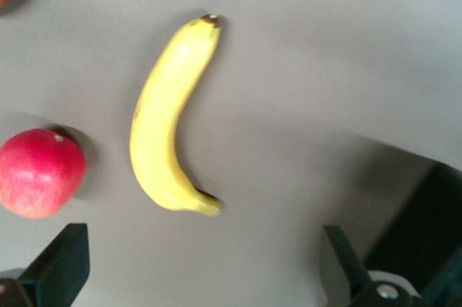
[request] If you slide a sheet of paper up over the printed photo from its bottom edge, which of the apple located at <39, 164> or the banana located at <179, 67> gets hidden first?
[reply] the apple
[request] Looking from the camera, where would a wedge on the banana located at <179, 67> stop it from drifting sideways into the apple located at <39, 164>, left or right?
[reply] left
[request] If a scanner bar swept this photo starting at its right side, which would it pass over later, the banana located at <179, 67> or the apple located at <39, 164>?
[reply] the apple
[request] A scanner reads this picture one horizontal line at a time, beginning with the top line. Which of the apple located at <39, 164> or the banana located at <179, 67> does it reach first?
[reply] the banana
